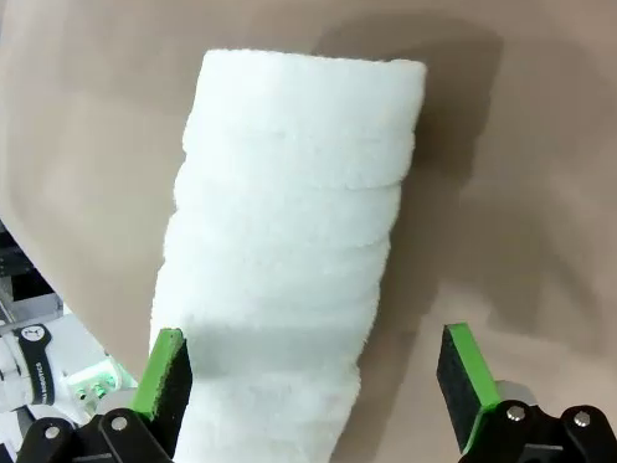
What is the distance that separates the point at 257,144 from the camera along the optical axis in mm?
130

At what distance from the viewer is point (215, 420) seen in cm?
15.4

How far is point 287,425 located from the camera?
6.16 inches

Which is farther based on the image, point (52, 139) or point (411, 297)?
point (52, 139)

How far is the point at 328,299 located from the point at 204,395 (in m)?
0.06

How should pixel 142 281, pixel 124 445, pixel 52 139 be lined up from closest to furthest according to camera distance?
pixel 124 445 → pixel 142 281 → pixel 52 139

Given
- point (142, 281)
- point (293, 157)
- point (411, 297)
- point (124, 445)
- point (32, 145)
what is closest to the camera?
point (124, 445)

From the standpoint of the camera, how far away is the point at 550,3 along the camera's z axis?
0.13 metres

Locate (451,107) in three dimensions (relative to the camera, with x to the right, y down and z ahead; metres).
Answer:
(0.055, -0.048, 0.163)

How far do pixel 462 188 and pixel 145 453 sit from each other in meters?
0.14

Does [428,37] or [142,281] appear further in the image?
[142,281]

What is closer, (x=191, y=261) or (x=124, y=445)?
(x=124, y=445)

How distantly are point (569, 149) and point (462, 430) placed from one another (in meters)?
0.10

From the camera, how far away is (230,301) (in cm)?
14.2

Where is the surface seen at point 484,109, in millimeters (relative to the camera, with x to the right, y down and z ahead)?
(66, -46, 155)

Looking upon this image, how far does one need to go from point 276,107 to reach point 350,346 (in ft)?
0.28

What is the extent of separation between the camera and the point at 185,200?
14.5cm

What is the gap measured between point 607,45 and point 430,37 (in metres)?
0.07

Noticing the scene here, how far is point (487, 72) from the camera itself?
152 mm

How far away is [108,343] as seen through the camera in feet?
1.16

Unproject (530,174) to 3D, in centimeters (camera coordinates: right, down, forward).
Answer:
(8.0, -2.0, 14.7)

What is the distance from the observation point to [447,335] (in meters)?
0.13

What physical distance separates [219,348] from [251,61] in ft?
0.30
